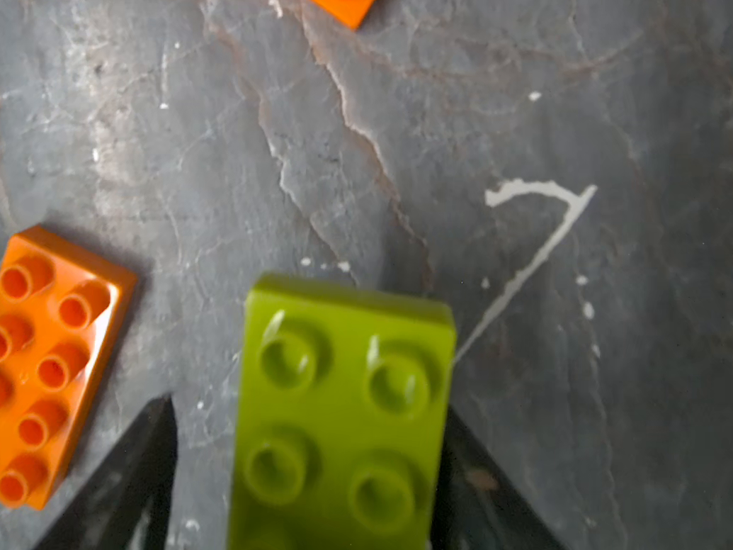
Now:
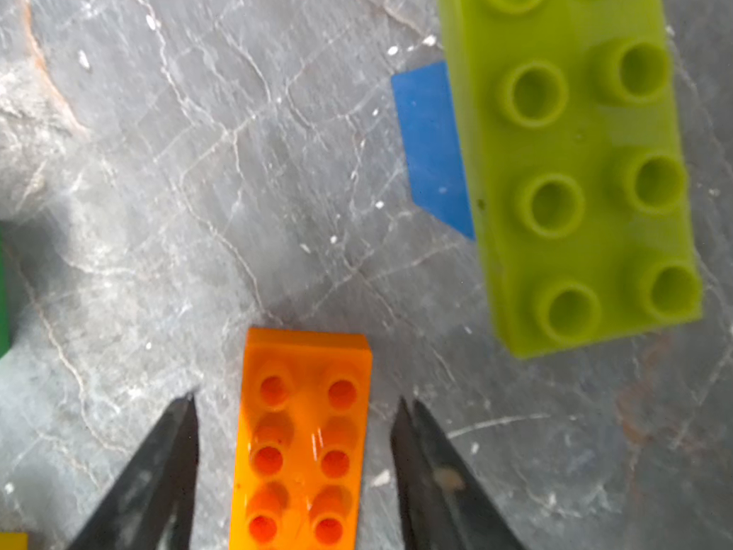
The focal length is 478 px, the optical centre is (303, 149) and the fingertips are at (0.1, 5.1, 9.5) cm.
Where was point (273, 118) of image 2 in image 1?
[178, 279]
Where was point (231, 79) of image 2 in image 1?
[150, 229]
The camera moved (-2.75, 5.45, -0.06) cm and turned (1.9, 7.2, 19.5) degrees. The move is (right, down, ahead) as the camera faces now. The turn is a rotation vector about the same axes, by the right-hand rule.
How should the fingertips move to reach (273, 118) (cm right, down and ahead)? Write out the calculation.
Match in image 1: (178, 279)
Lens distortion: small
Without the rotation = (178, 279) rotated by (-1.9, -7.2, -19.5) degrees = (167, 347)
Parallax in y = 347 − 118 = 229 px
Pixels from centre = 347 − 149 = 198 px
Depth = (focal length × move down − pixels from centre × move ahead) ÷ parallax = (478 × 5.45 − 198 × (-0.06)) ÷ 229 = (2605.1 − (-11.88)) ÷ 229 = 2616.98 ÷ 229 = 11.4 cm
Right of the camera = (x − centre x) × depth ÷ focal length = (273 − 303) × 11.4 ÷ 478 = -0.7 cm
Down from the camera = (y − centre y) × depth ÷ focal length = (118 − 149) × 11.4 ÷ 478 = -0.7 cm
Offset = (right, down, depth) − fingertips = (-0.7, -0.7, 11.4) − (0.1, 5.1, 9.5) = (-0.8, -5.8, 1.9) cm
Would the fingertips close on that exact spot? no
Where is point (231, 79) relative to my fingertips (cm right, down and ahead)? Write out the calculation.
Match in image 1: (150, 229)
Lens distortion: small
Without the rotation = (150, 229) rotated by (-1.9, -7.2, -19.5) degrees = (121, 309)
Parallax in y = 309 − 79 = 230 px
Pixels from centre = 309 − 149 = 160 px
Depth = (focal length × move down − pixels from centre × move ahead) ÷ parallax = (478 × 5.45 − 160 × (-0.06)) ÷ 230 = (2605.1 − (-9.6)) ÷ 230 = 2614.7 ÷ 230 = 11.4 cm
Right of the camera = (x − centre x) × depth ÷ focal length = (231 − 303) × 11.4 ÷ 478 = -1.7 cm
Down from the camera = (y − centre y) × depth ÷ focal length = (79 − 149) × 11.4 ÷ 478 = -1.7 cm
Offset = (right, down, depth) − fingertips = (-1.7, -1.7, 11.4) − (0.1, 5.1, 9.5) = (-1.8, -6.8, 1.9) cm
Would the fingertips close on that exact spot? no
